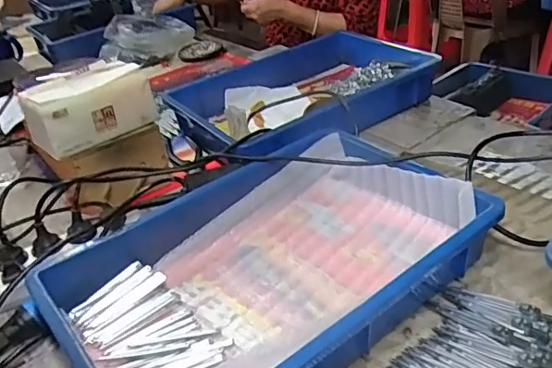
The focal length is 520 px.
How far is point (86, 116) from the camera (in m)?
0.69
